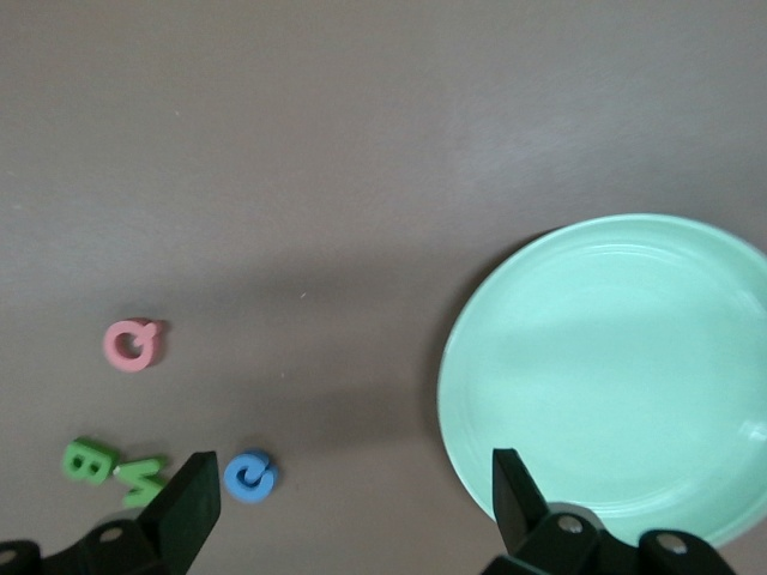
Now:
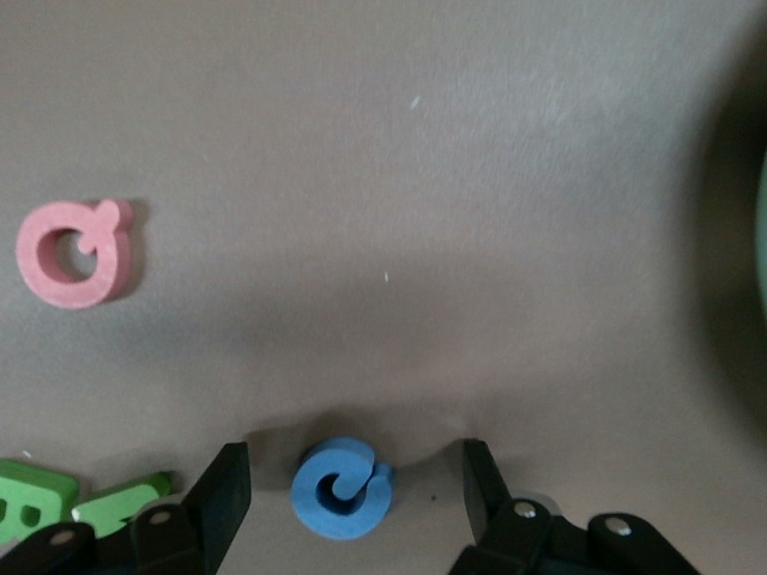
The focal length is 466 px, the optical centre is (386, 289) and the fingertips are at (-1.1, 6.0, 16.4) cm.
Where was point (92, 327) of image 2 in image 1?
[136, 380]
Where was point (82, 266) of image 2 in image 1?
[134, 349]
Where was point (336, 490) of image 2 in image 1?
[246, 477]
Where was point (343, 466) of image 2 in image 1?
[250, 465]
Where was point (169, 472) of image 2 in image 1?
[165, 455]
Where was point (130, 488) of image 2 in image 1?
[145, 460]
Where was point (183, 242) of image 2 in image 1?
[188, 343]
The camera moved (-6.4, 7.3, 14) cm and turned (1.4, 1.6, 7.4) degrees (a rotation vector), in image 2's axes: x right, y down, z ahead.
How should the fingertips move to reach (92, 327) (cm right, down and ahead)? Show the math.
Match in image 1: (136, 380)
Lens distortion: small
Corrected for the turn = (136, 380) rotated by (-1.4, -1.6, -7.4) degrees = (132, 426)
Shift in y = 426 - 327 = 99 px
Pixels from centre = 426 - 289 = 137 px
Depth = (focal length * move down - pixels from centre * move ahead) / shift = (466 * 7.3 - 137 * 14) / 99 = (3401.8 - 1918) / 99 = 1483.8 / 99 = 15.0 cm
Right of the camera = (x - centre x) * depth / focal length = (92 - 386) * 15.0 / 466 = -9.5 cm
Down from the camera = (y - centre y) * depth / focal length = (327 - 289) * 15.0 / 466 = 1.2 cm
From the fingertips = (right, down, depth) - fingertips = (-9.5, 1.2, 15.0) - (-1.1, 6.0, 16.4) = (-8.4, -4.8, -1.4) cm
Between the fingers? no
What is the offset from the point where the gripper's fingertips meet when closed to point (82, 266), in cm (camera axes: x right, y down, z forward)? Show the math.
Match in image 1: (134, 349)
Lens distortion: small
Corrected for the turn = (134, 349) rotated by (-1.4, -1.6, -7.4) degrees = (127, 395)
Shift in y = 395 - 266 = 129 px
Pixels from centre = 395 - 289 = 106 px
Depth = (focal length * move down - pixels from centre * move ahead) / shift = (466 * 7.3 - 106 * 14) / 129 = (3401.8 - 1484) / 129 = 1917.8 / 129 = 14.9 cm
Right of the camera: about -9.9 cm
Down from the camera: about -0.7 cm
From the fingertips = (right, down, depth) - fingertips = (-9.9, -0.7, 14.9) - (-1.1, 6.0, 16.4) = (-8.8, -6.7, -1.5) cm
Between the fingers? no
